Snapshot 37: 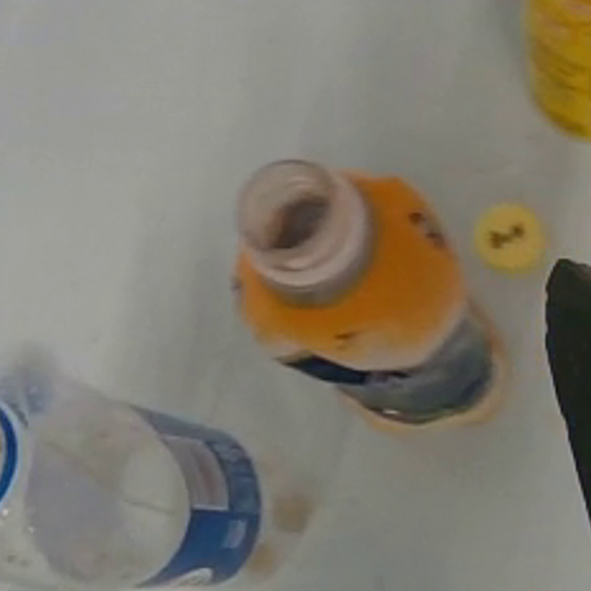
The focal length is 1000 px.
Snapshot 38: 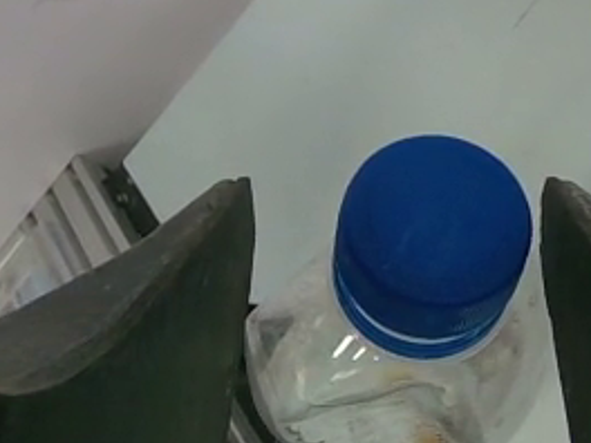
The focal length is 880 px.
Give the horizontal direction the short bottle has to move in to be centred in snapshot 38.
left
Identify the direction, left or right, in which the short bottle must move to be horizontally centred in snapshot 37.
right
